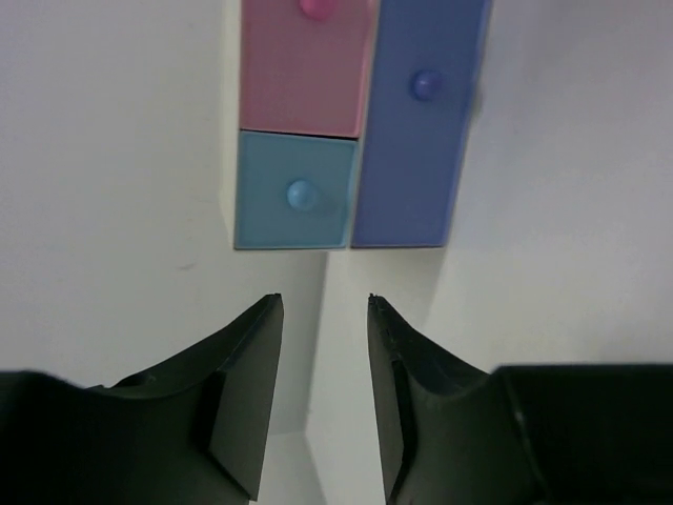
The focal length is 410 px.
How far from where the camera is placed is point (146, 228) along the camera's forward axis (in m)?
0.566

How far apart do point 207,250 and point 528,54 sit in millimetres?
488

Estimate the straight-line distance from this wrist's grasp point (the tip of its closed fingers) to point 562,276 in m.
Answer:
0.143

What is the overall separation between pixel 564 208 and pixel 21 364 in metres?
0.715

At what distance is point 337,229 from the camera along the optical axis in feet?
0.921

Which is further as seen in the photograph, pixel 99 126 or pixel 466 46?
pixel 99 126

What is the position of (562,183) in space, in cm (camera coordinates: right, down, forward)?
(11.9, -3.7, 21.9)

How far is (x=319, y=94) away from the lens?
0.818ft

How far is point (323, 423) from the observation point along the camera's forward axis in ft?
2.112

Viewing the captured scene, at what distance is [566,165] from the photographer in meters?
0.216

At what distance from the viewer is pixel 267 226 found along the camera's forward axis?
10.42 inches

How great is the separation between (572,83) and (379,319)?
18.0 centimetres

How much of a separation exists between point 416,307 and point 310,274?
32.0cm

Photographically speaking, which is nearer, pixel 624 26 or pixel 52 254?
pixel 624 26

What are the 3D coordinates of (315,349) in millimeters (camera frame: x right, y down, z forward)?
(-41, 160, 684)

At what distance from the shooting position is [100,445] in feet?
0.143

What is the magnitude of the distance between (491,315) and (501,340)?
0.058ft

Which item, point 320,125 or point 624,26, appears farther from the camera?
point 320,125

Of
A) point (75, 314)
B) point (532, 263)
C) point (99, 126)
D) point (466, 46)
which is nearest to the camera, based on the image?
point (532, 263)

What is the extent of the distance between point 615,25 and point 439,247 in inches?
6.78

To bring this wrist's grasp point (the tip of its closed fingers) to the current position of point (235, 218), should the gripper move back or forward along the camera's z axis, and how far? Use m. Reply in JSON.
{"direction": "forward", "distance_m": 0.108}

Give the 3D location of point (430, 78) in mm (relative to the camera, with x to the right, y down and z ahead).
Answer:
(59, -114, 268)

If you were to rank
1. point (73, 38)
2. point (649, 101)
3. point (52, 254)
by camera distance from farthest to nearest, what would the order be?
point (52, 254)
point (73, 38)
point (649, 101)

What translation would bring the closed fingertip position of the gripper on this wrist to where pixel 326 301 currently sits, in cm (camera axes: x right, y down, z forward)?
(-1.5, 5.5, 48.0)

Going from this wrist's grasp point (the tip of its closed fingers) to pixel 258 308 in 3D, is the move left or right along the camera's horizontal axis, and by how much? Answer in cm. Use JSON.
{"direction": "left", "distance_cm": 1.8}

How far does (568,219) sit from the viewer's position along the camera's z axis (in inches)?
8.45

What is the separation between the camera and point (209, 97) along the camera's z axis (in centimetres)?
52.1
